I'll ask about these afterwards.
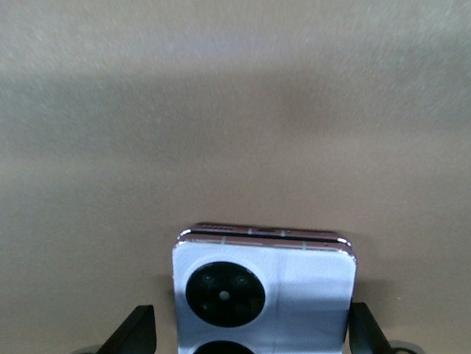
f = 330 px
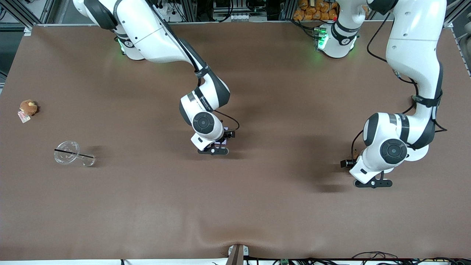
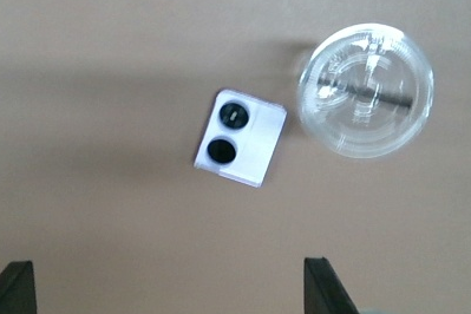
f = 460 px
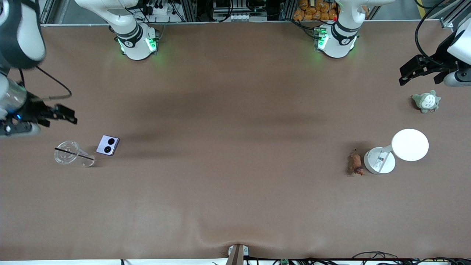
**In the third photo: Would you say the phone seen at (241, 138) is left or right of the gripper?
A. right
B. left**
A. right

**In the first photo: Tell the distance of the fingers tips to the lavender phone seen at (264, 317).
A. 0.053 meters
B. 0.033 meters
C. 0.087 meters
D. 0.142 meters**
B. 0.033 meters

